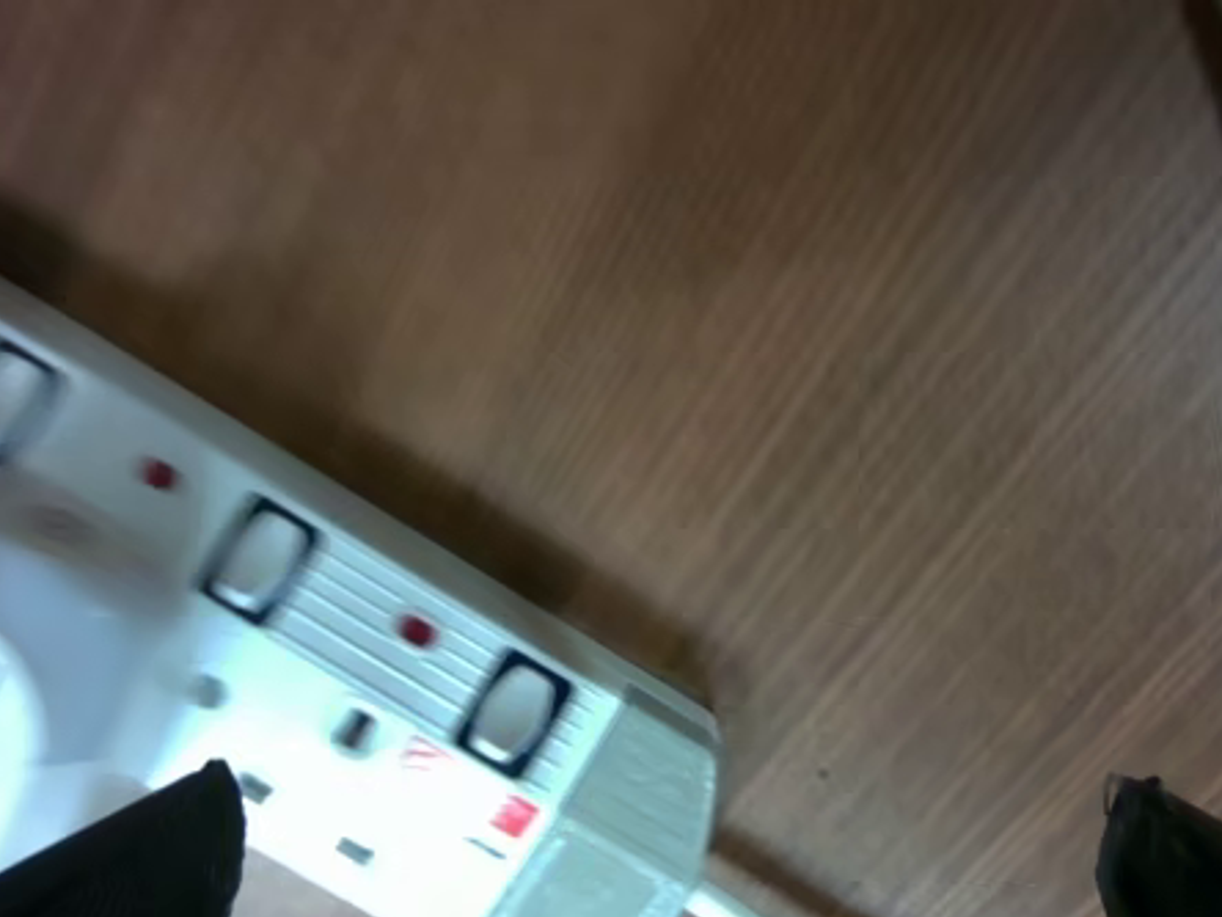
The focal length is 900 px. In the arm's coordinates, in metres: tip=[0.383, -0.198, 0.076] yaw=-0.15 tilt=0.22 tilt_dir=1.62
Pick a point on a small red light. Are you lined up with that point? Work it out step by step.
Small red light: at (416, 629)
Going straight down, the gripper lands at: (695, 572)
Error right in the picture ≈ -0.051 m
Error up in the picture ≈ -0.006 m
Picture right, in the arm's axes = (cos(yaw), sin(yaw)) = (cos(-0.15), sin(-0.15)) = (0.989, -0.149)
Picture up, in the arm's axes = (-sin(yaw), cos(yaw)) = (0.149, 0.989)
Move = error right × picture right + error up × picture up = -0.051 × (0.989, -0.149) + (-0.006) × (0.149, 0.989) = (-0.051, 0.002) m
Goal = tip + move = (0.383, -0.198) + (-0.051, 0.002) = (0.332, -0.196) m
Distance to move = √((-0.051)² + 0.002²) = 0.051 m
Lined up (within 0.02 m)? 0.051 ≥ 0.02, so no
